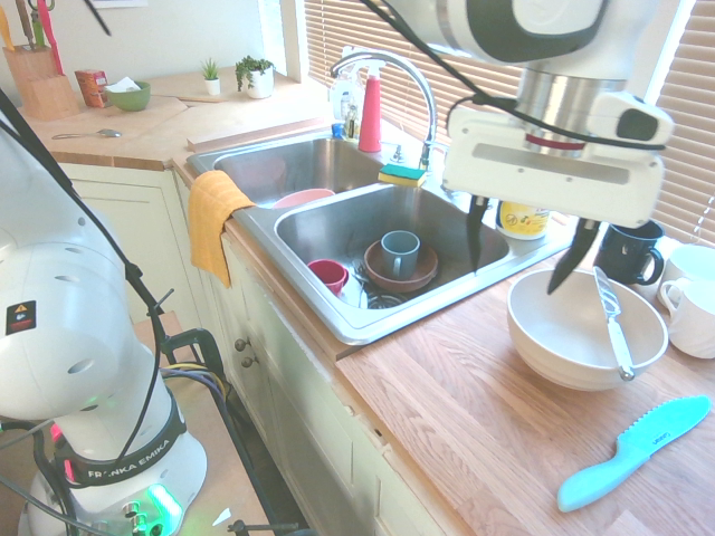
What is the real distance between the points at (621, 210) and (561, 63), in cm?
14.8
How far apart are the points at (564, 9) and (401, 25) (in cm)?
16.8
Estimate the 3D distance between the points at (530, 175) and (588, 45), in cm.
12.0
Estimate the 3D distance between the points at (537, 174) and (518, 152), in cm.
2.8
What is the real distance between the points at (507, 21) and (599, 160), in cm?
16.7
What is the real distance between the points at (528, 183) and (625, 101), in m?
0.103
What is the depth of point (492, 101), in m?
0.420
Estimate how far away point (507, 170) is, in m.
0.430
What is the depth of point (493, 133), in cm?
42.0
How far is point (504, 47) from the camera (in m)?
0.314
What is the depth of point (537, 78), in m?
0.371
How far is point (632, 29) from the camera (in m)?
0.336
